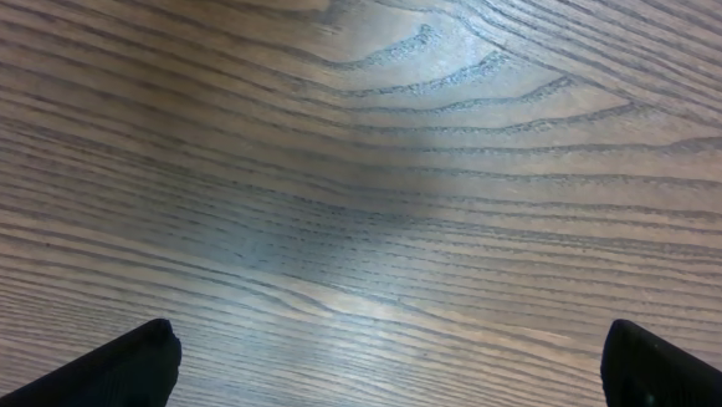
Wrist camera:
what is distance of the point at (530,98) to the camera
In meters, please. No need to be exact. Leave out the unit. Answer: 0.16
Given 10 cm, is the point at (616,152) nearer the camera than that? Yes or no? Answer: No.
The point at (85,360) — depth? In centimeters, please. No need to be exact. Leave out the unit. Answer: 7
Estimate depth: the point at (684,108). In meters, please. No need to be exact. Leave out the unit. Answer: 0.17
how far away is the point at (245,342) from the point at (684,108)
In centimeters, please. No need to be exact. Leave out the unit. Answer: 23
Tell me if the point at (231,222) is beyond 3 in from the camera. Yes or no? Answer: Yes.
